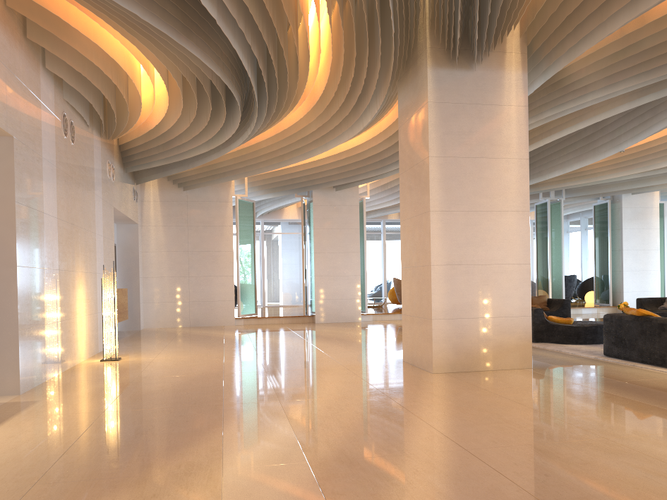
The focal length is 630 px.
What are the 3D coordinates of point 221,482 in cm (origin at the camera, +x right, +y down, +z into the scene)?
(-60, 126, 335)

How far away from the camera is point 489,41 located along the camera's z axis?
7.19m

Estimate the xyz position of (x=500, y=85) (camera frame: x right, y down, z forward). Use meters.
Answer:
(1.96, -1.93, 7.42)

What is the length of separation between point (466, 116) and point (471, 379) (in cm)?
303

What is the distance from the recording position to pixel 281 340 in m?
11.7

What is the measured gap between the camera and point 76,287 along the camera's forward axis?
8958 mm

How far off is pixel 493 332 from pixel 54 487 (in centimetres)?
516

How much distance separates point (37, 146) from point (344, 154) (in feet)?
25.2

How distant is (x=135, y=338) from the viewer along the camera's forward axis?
12.9 metres

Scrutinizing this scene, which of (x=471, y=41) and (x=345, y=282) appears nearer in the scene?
(x=471, y=41)

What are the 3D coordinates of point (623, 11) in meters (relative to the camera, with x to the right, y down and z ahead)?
(2.78, -2.28, 6.04)

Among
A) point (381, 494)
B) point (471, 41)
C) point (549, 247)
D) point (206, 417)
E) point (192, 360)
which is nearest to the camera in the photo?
point (381, 494)

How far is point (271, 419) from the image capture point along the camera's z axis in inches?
193

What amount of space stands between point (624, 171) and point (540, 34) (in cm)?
873

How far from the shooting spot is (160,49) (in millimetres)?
7383

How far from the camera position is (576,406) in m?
5.06

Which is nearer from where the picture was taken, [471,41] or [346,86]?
[471,41]

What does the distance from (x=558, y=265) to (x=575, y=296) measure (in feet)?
21.5

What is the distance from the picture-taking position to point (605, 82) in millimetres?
8214

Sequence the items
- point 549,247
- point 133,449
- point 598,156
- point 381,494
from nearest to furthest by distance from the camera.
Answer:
point 381,494, point 133,449, point 598,156, point 549,247

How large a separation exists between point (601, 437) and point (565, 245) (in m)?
23.4

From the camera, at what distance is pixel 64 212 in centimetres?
844
